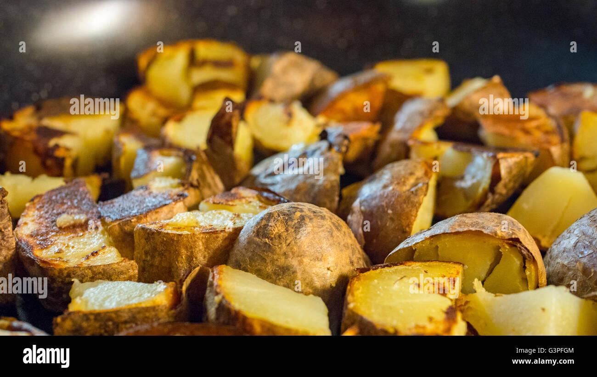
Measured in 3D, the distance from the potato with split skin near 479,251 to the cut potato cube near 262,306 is 5.8 cm.
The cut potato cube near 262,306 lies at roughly 13.9 cm from the camera.
